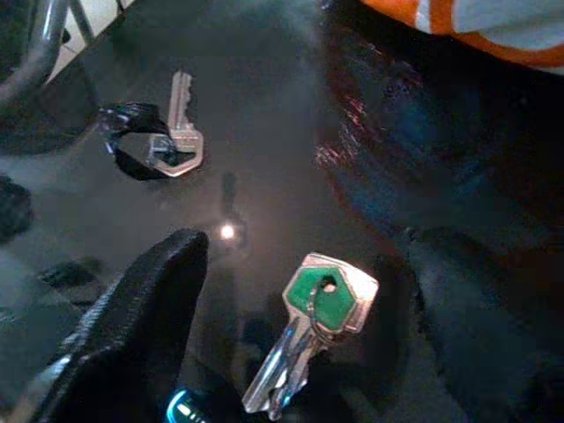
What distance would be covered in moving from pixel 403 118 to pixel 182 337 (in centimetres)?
11.7

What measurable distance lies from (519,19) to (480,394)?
120 millimetres

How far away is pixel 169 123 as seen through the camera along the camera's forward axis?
0.141 meters

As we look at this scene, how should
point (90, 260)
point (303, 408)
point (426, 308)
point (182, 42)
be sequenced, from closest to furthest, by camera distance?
point (426, 308) < point (303, 408) < point (90, 260) < point (182, 42)

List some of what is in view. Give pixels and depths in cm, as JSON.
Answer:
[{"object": "green-capped keys", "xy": [319, 310], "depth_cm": 11.1}]

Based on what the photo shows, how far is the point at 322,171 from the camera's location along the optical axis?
140 millimetres

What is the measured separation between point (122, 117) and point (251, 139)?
5.0 cm

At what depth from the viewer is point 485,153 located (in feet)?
0.448

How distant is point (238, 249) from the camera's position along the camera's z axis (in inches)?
5.24

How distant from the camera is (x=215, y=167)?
0.473 feet

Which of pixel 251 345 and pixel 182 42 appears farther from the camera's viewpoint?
pixel 182 42

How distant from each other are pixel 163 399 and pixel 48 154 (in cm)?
12.4

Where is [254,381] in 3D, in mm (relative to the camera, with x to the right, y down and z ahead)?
(-9, 56, 114)

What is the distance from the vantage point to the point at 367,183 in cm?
13.6

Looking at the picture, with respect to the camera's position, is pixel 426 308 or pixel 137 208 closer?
pixel 426 308

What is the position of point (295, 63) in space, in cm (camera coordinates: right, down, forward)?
(0.6, -6.4, 15.6)

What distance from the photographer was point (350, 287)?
111 millimetres

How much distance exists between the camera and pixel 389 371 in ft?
0.361
